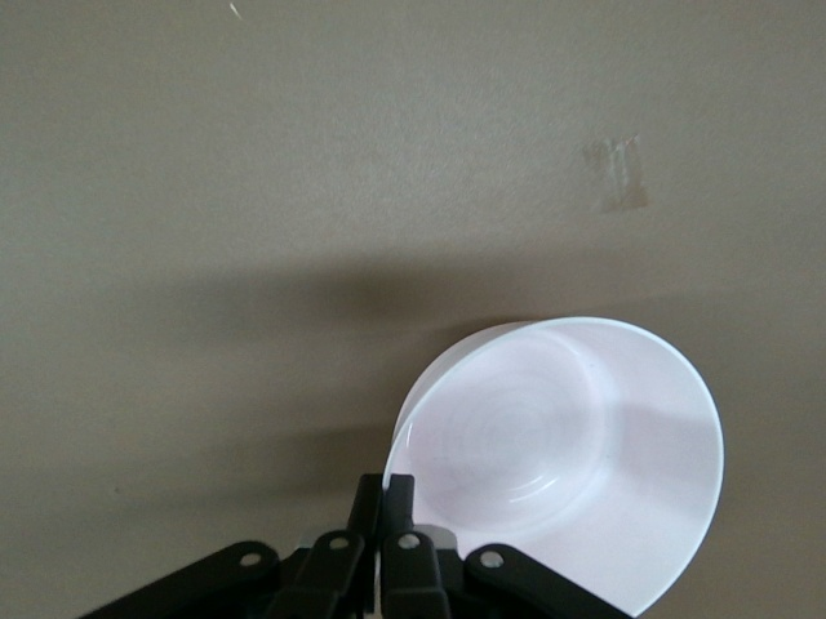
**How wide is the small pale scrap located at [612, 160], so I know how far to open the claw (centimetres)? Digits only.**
1.9

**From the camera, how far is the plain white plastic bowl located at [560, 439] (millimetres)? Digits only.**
213

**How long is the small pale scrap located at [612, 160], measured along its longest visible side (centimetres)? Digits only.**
2.8

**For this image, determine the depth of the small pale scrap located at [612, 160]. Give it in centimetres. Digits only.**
19.9

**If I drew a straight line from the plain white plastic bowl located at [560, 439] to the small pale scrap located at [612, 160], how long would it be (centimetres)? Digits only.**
11.7

